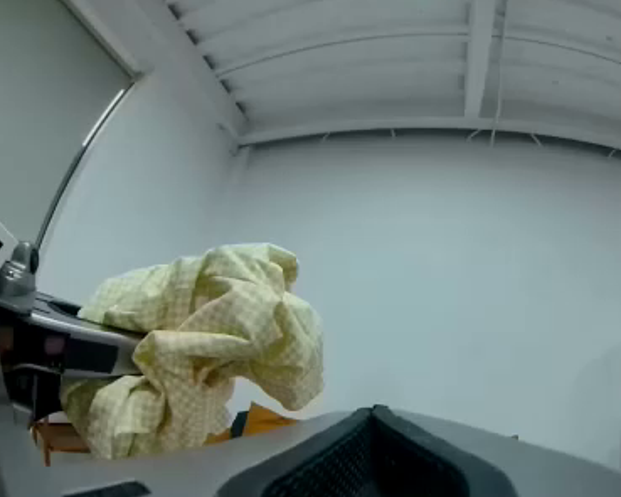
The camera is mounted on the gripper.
How distant is the surface at x=322, y=108 from the cloth located at x=202, y=337? No need to be exact. Tell me briefly.
Around 1983 mm.
Camera distance of the cloth located at x=202, y=337? No need to be exact. Tell me briefly.
Somewhere near 167 mm.
Depth check: which is nearer the camera, the surface at x=423, y=106 or the surface at x=532, y=416? Tell me briefly.
The surface at x=532, y=416 is nearer.
How far is the surface at x=398, y=359 from me, looking through this camera? No need to be exact. Tell me briefly.
Looks like 1129 mm.
Camera distance of the surface at x=384, y=44? No need to be exact. Tell me briefly.
About 1265 mm.
